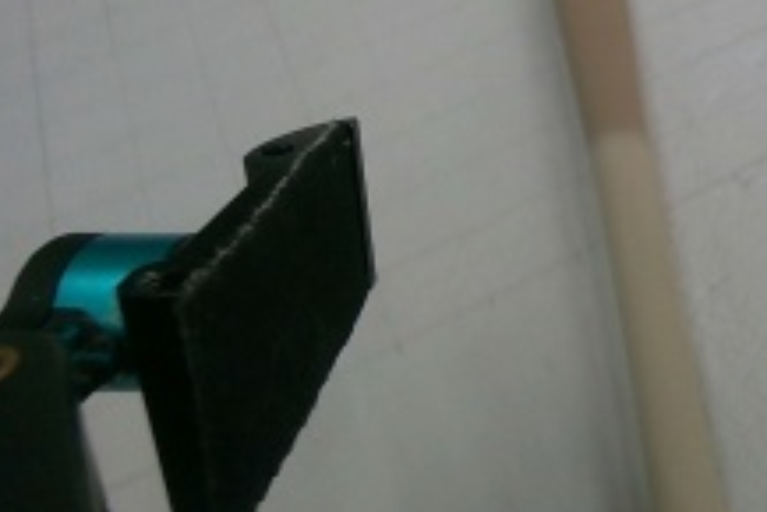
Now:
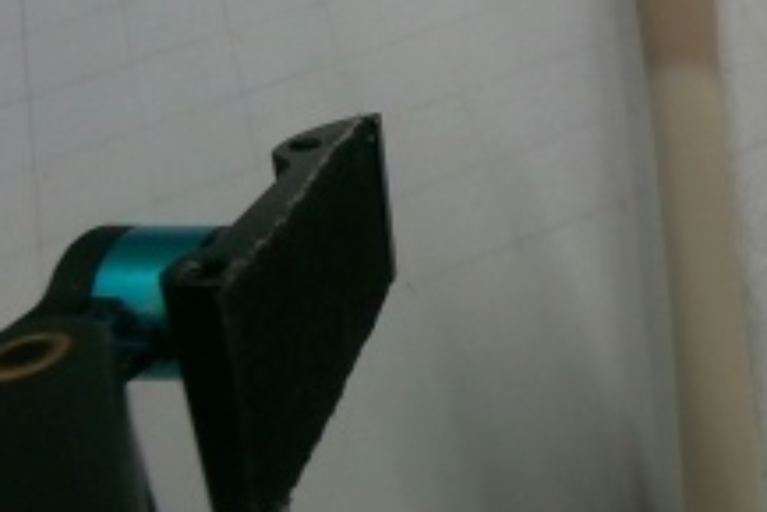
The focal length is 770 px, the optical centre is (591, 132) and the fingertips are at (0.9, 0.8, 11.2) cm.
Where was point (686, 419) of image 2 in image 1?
[645, 425]
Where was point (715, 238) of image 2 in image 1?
[657, 274]
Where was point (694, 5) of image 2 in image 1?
[623, 87]
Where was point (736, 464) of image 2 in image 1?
[691, 460]
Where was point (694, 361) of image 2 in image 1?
[647, 378]
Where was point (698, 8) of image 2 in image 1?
[626, 89]
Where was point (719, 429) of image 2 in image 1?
[673, 432]
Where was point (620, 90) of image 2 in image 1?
[567, 164]
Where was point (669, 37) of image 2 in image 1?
[604, 111]
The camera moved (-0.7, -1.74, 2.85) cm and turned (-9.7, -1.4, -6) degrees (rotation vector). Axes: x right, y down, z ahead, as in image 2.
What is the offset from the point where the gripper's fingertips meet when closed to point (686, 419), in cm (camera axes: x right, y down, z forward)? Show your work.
In image 1: (645, 425)
Lens distortion: small
With the camera's turn undone = (645, 425) rotated by (9.7, 1.4, 6) degrees = (638, 289)
Parallax in y = 289 − 419 = -130 px
Pixels from centre = 289 − 132 = 157 px
Depth = (focal length × move down − pixels from centre × move ahead) ÷ parallax = (770 × (-1.74) − 157 × 2.85) ÷ (-130) = (-1339.8 − 447.45) ÷ (-130) = -1787.25 ÷ (-130) = 13.7 cm
Right of the camera = (x − centre x) × depth ÷ focal length = (686 − 591) × 13.7 ÷ 770 = 1.7 cm
Down from the camera = (y − centre y) × depth ÷ focal length = (419 − 132) × 13.7 ÷ 770 = 5.1 cm
From the fingertips = (right, down, depth) − fingertips = (1.7, 5.1, 13.7) − (0.9, 0.8, 11.2) = (0.8, 4.3, 2.5) cm
Would closing now pinch that exact spot? no
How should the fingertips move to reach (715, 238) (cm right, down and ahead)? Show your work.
In image 1: (657, 274)
Lens distortion: small
With the camera's turn undone = (657, 274) rotated by (9.7, 1.4, 6) degrees = (666, 149)
Parallax in y = 149 − 238 = -89 px
Pixels from centre = 149 − 132 = 17 px
Depth = (focal length × move down − pixels from centre × move ahead) ÷ parallax = (770 × (-1.74) − 17 × 2.85) ÷ (-89) = (-1339.8 − 48.45) ÷ (-89) = -1388.25 ÷ (-89) = 15.6 cm
Right of the camera = (x − centre x) × depth ÷ focal length = (715 − 591) × 15.6 ÷ 770 = 2.5 cm
Down from the camera = (y − centre y) × depth ÷ focal length = (238 − 132) × 15.6 ÷ 770 = 2.1 cm
From the fingertips = (right, down, depth) − fingertips = (2.5, 2.1, 15.6) − (0.9, 0.8, 11.2) = (1.6, 1.3, 4.4) cm
Would closing now pinch that exact spot? no
